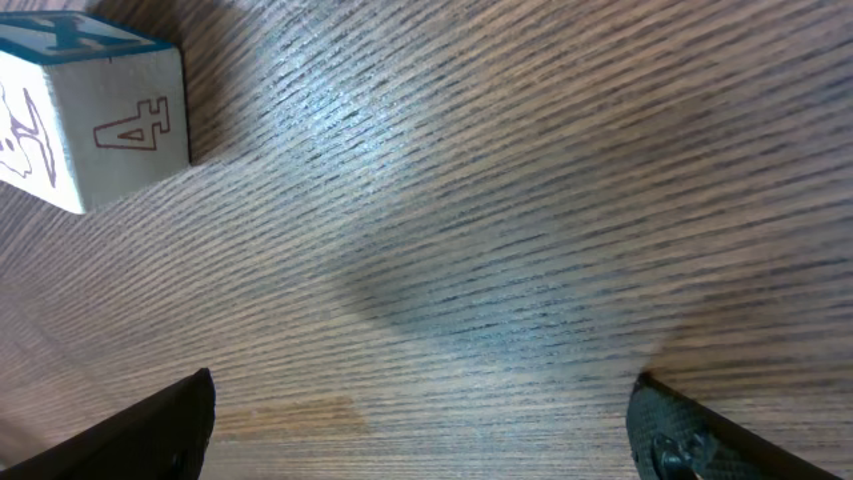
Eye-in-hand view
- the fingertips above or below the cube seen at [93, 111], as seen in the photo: below
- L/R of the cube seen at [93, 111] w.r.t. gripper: left
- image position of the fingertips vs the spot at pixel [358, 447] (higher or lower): higher
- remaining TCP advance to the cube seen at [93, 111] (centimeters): 1
